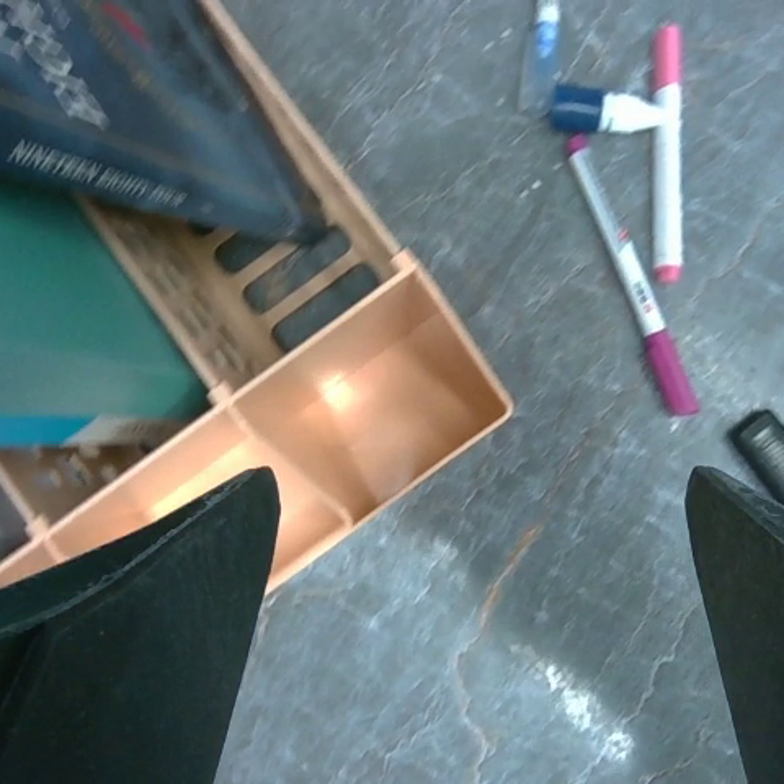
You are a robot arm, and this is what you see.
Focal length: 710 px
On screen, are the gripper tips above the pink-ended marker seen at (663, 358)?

No.

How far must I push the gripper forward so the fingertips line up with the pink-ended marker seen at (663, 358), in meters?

About 0.139 m, forward only.

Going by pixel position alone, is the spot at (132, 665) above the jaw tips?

No.

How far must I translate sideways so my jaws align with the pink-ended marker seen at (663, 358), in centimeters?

8.3 cm right.

